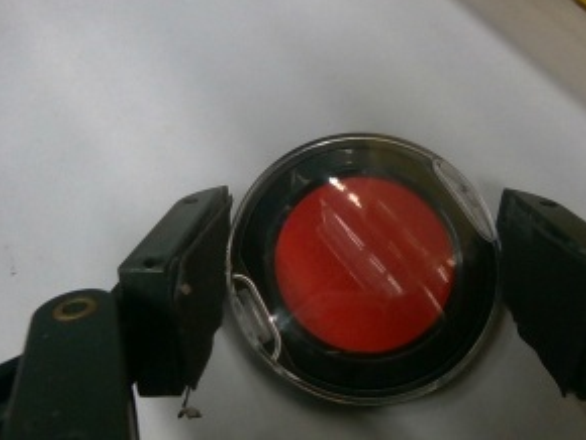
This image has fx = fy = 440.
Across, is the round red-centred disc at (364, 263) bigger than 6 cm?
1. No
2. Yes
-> 1
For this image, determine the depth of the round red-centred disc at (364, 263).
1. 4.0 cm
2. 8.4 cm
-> 2
